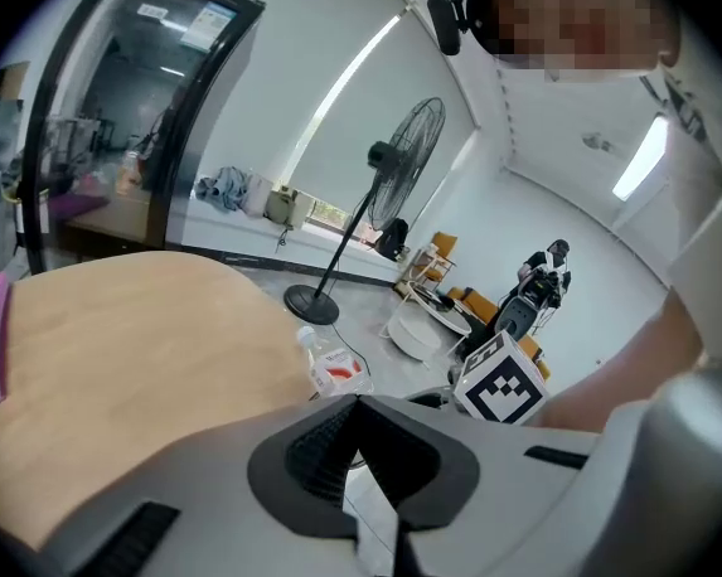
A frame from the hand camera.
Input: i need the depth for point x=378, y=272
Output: I'd estimate 2.31 m.
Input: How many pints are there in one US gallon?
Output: 8 pints
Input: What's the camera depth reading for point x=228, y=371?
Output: Its depth is about 0.23 m.
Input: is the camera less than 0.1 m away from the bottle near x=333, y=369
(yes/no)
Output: No.
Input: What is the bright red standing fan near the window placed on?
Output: The standing fan is black, not red, and it stands on the floor.
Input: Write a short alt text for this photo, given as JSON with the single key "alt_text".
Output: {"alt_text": "Fisheye view from a gripper in a bright room with a tan tabletop, a plastic bottle and a cube with a black-and-white marker"}
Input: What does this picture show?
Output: A wide-angle view from a gripper shows a room with a tan tabletop, a clear plastic bottle, a marker cube, a standing fan and a person in dark clothes in the background.
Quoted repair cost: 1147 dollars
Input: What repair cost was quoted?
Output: The quoted repair cost was 1147 dollars.
